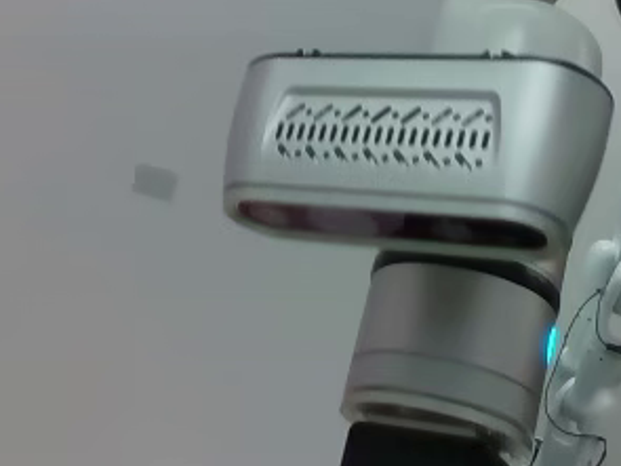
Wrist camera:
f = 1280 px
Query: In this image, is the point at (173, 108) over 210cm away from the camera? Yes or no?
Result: No.
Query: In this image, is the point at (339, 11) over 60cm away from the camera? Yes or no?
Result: Yes.
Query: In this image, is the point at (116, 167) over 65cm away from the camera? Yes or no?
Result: Yes.
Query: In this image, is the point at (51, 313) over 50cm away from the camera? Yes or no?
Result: Yes.
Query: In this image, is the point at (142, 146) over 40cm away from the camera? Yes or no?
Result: Yes.
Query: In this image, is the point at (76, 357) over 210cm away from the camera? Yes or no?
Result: No.
